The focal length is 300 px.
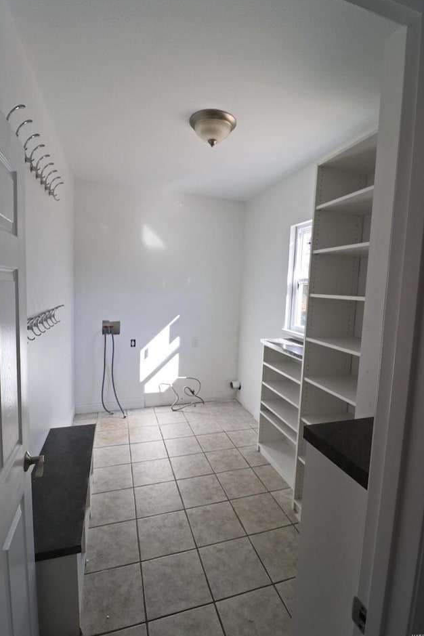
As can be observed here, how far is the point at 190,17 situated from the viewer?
1246mm

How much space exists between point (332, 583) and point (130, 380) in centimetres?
315

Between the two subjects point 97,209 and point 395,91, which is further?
point 97,209

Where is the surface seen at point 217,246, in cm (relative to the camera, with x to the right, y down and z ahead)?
(7, -92, 389)

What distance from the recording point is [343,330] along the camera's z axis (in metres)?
2.18

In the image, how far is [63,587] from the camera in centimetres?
129

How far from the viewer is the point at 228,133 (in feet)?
6.51

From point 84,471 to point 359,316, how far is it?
2.05 metres

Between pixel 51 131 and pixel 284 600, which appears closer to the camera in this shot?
pixel 284 600

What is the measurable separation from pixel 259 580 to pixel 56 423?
6.03 feet

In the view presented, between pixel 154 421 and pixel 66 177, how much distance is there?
268 cm

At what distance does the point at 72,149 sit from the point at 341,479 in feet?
9.62

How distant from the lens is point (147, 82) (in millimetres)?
1636

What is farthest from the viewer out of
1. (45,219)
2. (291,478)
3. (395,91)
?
(291,478)

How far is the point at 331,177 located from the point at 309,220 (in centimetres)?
61

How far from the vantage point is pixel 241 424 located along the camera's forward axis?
11.3ft

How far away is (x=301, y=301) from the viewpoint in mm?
2866

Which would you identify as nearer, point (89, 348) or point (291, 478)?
point (291, 478)

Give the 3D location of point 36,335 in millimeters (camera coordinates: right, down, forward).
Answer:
(-1056, 105, 1814)

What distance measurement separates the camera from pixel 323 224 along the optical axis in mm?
2062

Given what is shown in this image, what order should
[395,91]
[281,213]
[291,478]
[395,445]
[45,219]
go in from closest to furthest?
[395,445] → [395,91] → [45,219] → [291,478] → [281,213]

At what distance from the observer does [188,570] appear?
1682 millimetres

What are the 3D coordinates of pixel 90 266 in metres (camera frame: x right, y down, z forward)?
(-1.39, -0.59, 3.45)
